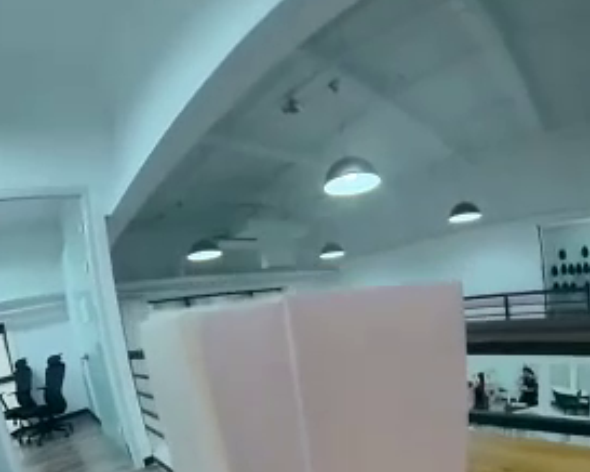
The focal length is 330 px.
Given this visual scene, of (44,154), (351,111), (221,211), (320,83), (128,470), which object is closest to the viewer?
(128,470)

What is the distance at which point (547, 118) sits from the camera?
14.446 ft

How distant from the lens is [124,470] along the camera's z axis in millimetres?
2023

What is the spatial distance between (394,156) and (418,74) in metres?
1.864

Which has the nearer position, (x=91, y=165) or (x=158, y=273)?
(x=91, y=165)

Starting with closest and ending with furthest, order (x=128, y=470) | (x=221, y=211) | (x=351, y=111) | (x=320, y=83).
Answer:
(x=128, y=470) → (x=320, y=83) → (x=351, y=111) → (x=221, y=211)

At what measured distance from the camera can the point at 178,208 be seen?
224.09 inches

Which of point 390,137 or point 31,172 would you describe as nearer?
point 31,172

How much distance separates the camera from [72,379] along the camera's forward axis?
4.290 meters

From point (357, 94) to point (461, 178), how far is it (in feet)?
9.771

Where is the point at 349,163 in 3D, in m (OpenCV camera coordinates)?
(0.443, -0.615, 2.878)

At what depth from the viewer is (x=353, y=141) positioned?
4.867m

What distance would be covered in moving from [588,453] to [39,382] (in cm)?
604.6

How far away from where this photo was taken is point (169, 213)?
5630mm

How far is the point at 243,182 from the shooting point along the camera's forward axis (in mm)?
5492

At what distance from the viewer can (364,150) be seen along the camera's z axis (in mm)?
5132

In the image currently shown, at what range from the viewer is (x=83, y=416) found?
13.253 feet

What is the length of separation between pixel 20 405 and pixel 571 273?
10014mm

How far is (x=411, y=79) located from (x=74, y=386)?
6.278 m

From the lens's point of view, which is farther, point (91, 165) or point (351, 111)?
point (351, 111)

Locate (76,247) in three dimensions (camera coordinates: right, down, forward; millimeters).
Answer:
(-1922, -19, 2691)

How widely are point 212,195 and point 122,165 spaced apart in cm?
329.7

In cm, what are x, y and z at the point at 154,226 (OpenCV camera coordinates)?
(-235.4, -26.2, 551.5)
